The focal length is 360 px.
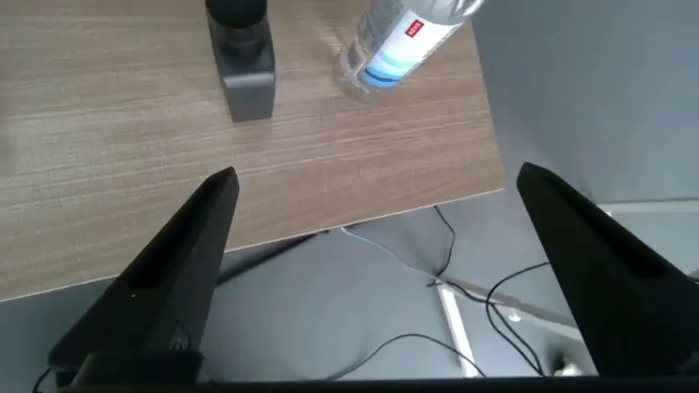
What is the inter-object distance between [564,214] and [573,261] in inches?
0.51

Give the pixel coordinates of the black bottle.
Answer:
[243,55]

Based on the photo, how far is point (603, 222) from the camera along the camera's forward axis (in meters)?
0.091

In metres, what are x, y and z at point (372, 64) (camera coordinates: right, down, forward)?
(0.019, -0.111, 0.303)

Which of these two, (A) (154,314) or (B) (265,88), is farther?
(B) (265,88)

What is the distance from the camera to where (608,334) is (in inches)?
3.26

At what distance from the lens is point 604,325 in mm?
84

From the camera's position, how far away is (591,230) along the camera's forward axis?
0.092m

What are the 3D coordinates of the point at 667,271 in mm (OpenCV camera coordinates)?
(69, 16, 78)

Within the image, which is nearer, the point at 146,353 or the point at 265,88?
the point at 146,353

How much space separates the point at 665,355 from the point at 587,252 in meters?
0.027

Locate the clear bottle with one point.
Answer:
[404,44]

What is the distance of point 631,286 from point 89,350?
0.352 ft

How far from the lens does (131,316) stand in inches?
2.72

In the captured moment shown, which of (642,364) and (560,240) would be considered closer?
(642,364)

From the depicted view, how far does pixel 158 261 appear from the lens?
84mm

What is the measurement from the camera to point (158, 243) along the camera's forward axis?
0.086 meters

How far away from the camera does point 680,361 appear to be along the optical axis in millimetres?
65

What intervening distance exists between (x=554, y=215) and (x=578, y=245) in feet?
0.043
